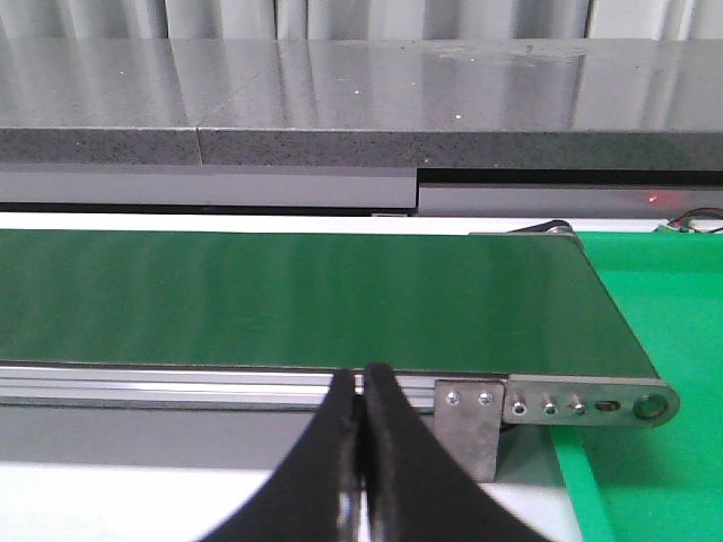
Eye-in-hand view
lens-to-spot at pixel 49,26 distance: 44.5 inches.
shallower of the spot at pixel 324,481 and the spot at pixel 103,516: The spot at pixel 324,481.
viewer distance to the spot at pixel 588,139: 21.3 inches.
closer to camera (the spot at pixel 41,166 vs the spot at pixel 157,268): The spot at pixel 157,268.
the spot at pixel 262,352 depth (from camera): 11.4 inches.
straight-line distance the spot at pixel 588,139 to the spot at pixel 49,26: 42.9 inches.
the spot at pixel 324,481 ↔ the spot at pixel 41,166 distance: 24.6 inches.
